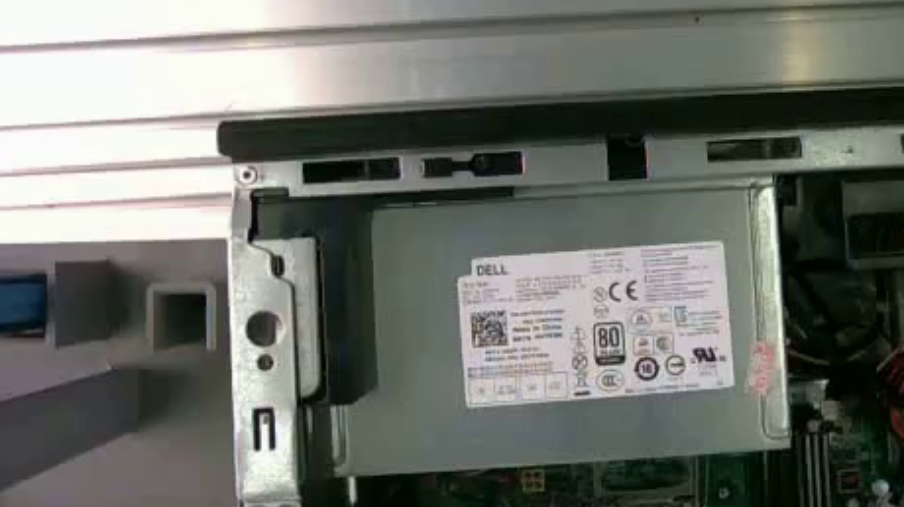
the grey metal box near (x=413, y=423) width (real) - 3.0 in
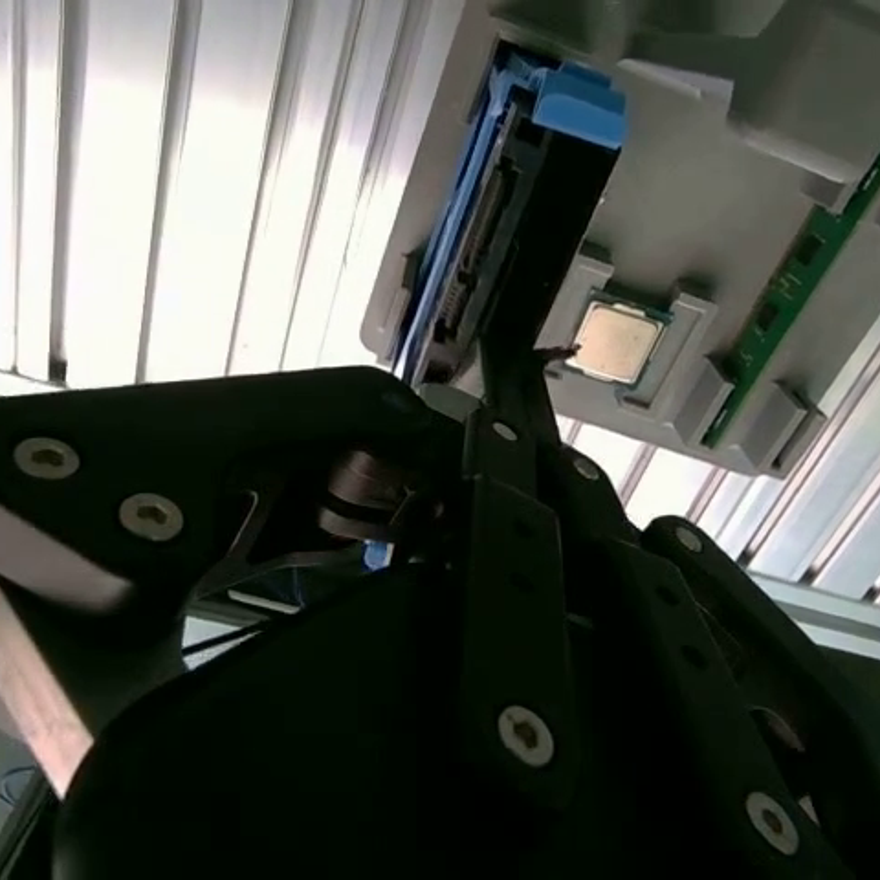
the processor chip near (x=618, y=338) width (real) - 1.3 in
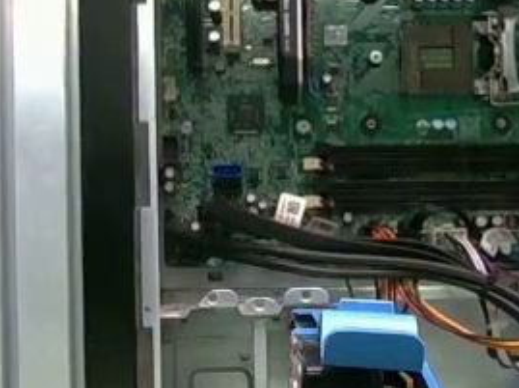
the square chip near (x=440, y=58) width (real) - 1.6 in
